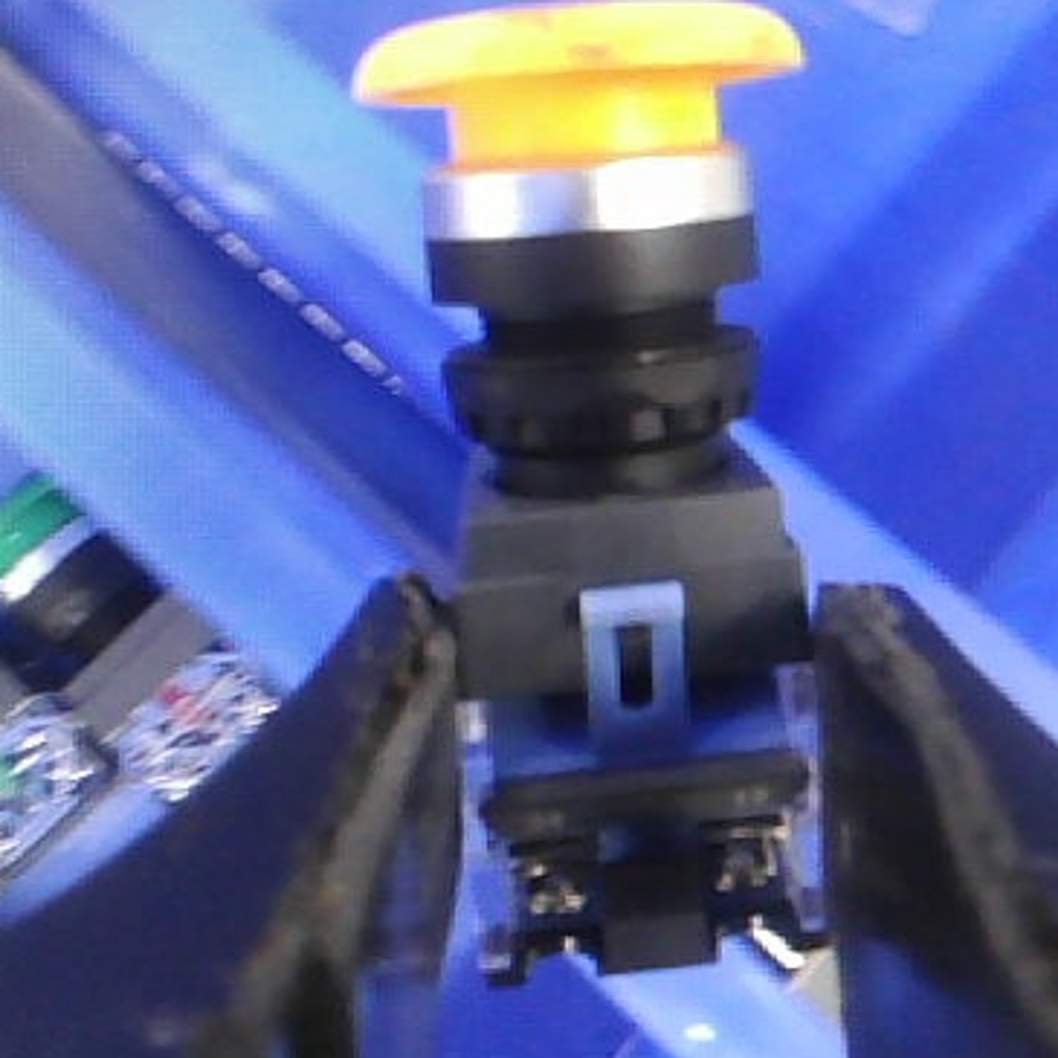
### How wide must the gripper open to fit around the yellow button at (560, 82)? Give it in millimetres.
About 13mm.

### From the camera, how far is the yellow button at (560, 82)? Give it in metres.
Maybe 0.118m.

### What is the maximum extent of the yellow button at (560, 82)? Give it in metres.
Probably 0.038m.

